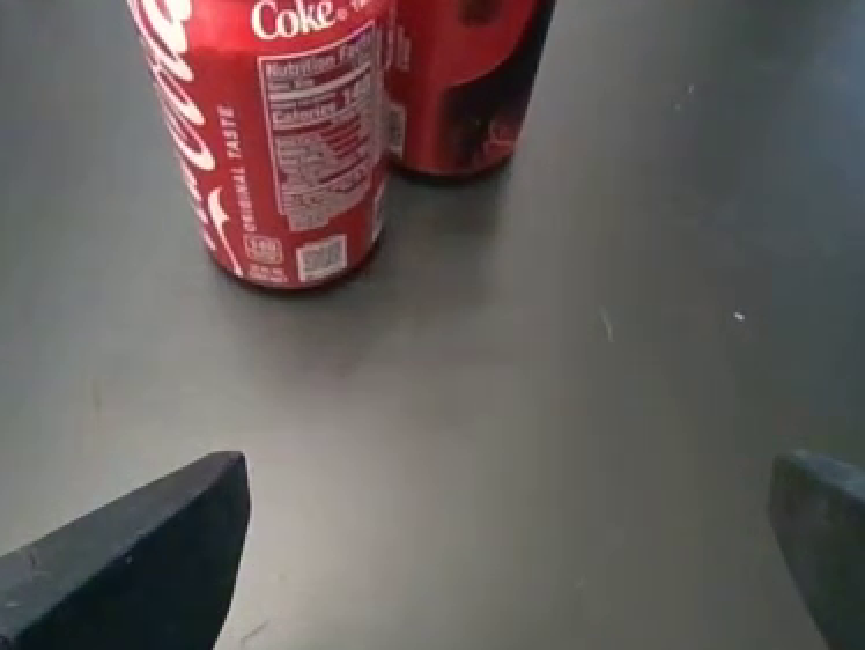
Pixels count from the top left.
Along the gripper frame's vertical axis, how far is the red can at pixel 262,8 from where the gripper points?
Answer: 7.2 centimeters up
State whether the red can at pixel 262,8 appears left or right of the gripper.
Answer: Left
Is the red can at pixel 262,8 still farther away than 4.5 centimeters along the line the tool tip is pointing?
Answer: Yes
